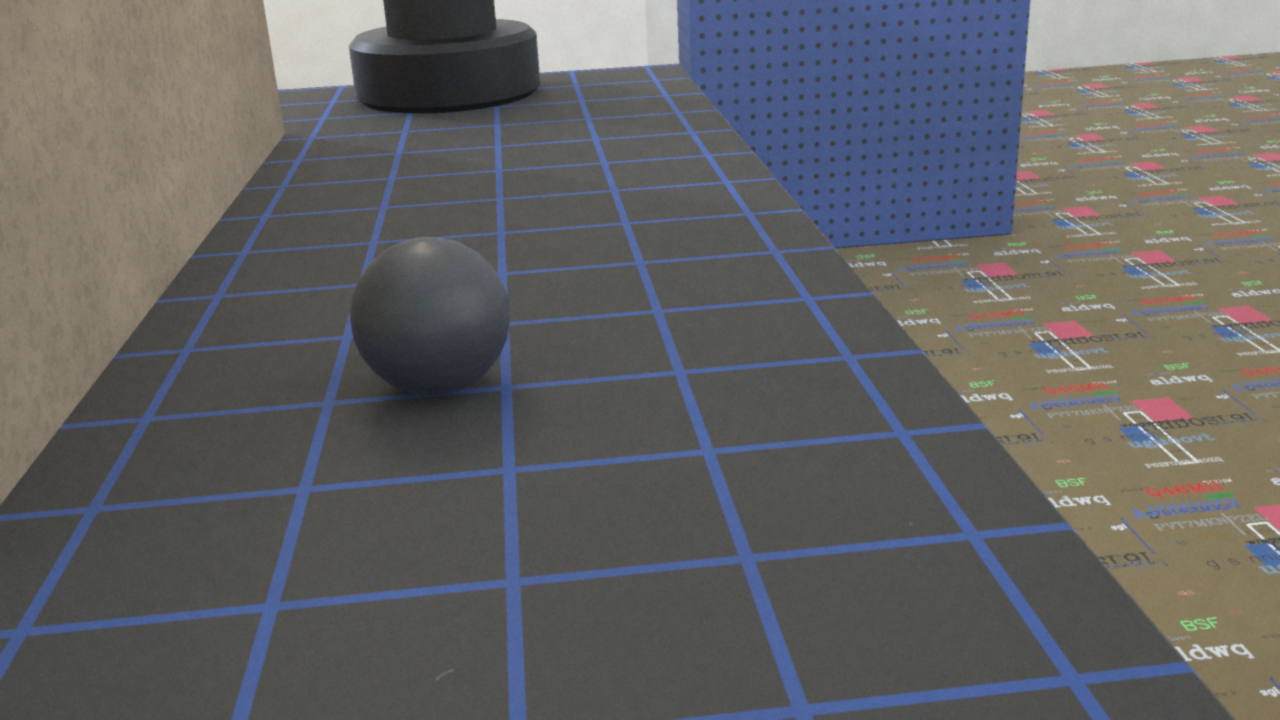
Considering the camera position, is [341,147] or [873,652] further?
[341,147]

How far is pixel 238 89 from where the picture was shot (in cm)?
51.9

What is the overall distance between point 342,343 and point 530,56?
0.347 metres

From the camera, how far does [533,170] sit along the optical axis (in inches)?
20.45

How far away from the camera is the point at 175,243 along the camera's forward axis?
41.3cm

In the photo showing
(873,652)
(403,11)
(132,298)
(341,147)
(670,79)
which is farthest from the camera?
(670,79)

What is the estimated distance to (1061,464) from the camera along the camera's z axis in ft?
5.077

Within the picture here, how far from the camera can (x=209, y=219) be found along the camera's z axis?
45.8 cm

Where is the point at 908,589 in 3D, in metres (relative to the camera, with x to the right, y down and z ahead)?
(0.049, 0.042, 0.225)

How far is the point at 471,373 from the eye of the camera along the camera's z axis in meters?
0.301

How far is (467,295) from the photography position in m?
0.293

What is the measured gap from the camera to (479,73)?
632mm

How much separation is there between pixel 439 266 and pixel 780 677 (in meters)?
0.137

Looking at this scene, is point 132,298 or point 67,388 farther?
point 132,298

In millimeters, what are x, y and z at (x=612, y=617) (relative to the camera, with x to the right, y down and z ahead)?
(-5, 47, 221)

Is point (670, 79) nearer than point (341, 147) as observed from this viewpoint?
No

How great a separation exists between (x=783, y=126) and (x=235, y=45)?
5.968 feet

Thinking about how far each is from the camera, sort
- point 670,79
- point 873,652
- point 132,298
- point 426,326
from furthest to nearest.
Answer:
point 670,79 → point 132,298 → point 426,326 → point 873,652

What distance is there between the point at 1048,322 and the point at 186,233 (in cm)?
175.6

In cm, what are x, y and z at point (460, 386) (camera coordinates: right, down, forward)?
(-4.5, 0.7, 30.5)

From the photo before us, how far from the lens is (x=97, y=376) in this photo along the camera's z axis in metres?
0.333

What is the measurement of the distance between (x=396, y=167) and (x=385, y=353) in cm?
25.9

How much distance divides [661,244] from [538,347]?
0.094m
